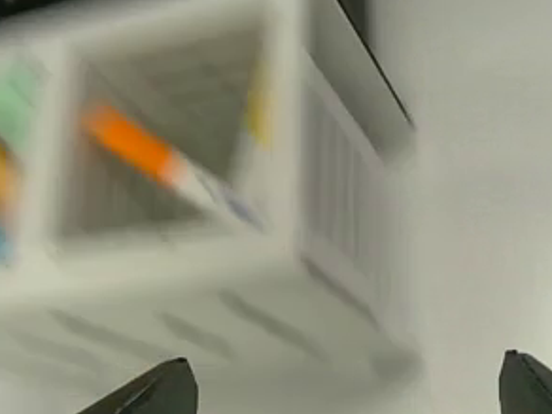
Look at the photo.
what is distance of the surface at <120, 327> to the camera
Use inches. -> 10.2 inches from the camera.
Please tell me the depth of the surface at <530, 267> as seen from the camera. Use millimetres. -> Roughly 303 millimetres from the viewpoint.
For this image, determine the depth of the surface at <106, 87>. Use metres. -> The surface at <106, 87> sits about 0.281 metres away.
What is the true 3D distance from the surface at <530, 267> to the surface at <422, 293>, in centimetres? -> Close to 4.8 centimetres.
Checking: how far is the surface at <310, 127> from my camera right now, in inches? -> I'd estimate 9.5 inches.
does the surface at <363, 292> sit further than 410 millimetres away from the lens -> No
